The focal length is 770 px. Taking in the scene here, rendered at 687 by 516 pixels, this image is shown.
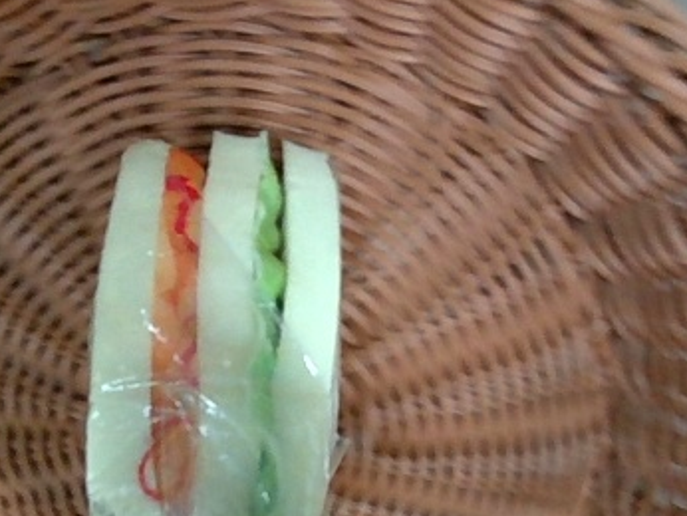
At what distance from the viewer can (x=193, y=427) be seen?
5.15 inches

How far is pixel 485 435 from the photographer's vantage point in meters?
0.211

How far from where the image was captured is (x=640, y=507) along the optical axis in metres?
0.206

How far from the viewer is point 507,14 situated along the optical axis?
0.172m

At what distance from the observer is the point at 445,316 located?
0.675 feet

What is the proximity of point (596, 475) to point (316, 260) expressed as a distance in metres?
0.114

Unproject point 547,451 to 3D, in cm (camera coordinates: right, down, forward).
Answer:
(5.6, 5.3, 21.2)

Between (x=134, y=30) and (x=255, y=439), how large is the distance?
0.109m

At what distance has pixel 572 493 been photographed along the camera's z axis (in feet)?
0.702

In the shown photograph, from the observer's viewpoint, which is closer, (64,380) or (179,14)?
(179,14)

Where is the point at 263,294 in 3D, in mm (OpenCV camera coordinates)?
(-15, 7, 144)

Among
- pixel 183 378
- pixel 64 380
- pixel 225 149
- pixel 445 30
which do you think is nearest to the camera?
pixel 183 378

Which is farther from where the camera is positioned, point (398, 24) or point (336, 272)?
point (398, 24)

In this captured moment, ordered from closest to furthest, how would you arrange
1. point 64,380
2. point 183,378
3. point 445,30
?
point 183,378 → point 445,30 → point 64,380

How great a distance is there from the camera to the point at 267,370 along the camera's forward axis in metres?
0.138

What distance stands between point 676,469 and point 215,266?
0.134m

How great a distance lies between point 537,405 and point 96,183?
131mm

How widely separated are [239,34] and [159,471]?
110 millimetres

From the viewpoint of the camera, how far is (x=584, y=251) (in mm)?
201

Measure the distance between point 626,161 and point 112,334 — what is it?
0.121m

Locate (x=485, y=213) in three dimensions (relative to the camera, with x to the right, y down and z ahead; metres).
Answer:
(0.037, -0.012, 0.201)

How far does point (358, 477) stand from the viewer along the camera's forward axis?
21.3 centimetres

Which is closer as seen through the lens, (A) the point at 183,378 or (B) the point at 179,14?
(A) the point at 183,378
